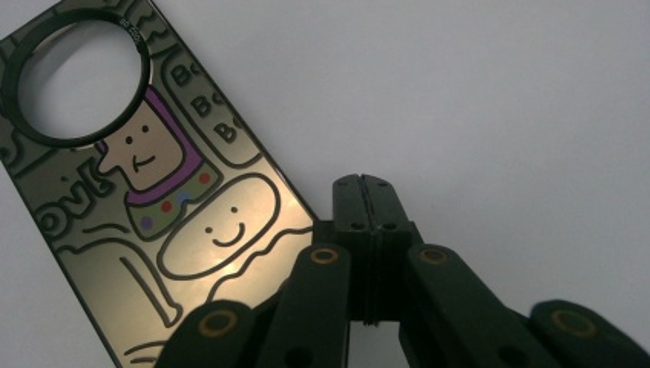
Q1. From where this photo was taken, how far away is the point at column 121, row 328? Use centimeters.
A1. 10.7 cm

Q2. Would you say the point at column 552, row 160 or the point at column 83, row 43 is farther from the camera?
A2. the point at column 83, row 43

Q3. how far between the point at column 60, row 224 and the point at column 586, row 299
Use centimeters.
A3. 17.8 cm

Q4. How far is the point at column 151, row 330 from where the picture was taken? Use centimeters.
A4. 10.6 cm

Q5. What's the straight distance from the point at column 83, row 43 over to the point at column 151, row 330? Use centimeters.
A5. 12.2 cm

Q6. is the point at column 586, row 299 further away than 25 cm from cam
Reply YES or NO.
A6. NO

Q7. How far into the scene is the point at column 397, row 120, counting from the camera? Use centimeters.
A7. 12.3 cm

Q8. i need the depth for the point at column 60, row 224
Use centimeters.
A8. 11.4 cm

